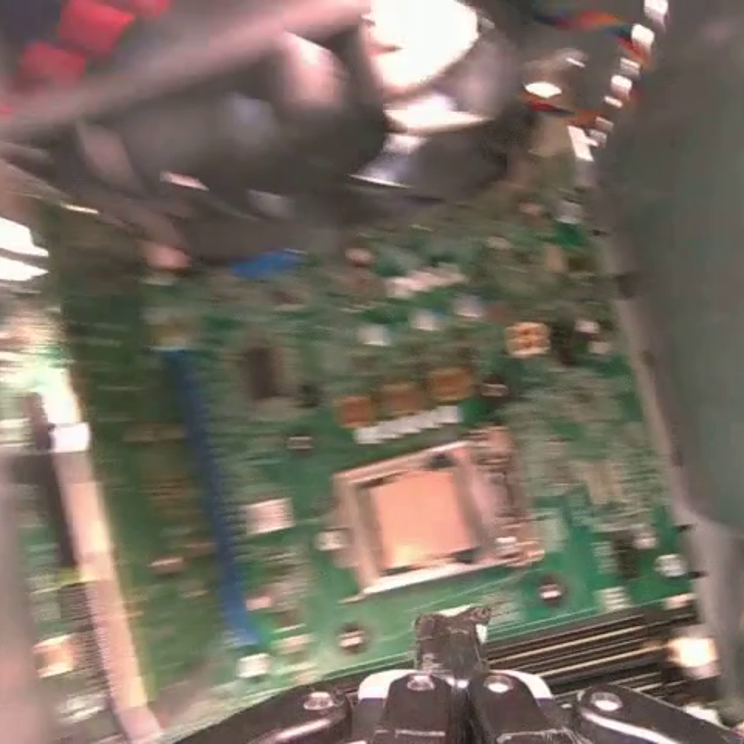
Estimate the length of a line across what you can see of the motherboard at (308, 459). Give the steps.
Actual span ≈ 18.0 cm
Edge pixels: (95, 483), (645, 423)
Apparent span = √((645 − 95)² + (483 − 423)²) = 553 px
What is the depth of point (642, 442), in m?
0.220
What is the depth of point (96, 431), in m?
0.173
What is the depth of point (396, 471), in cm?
22.5
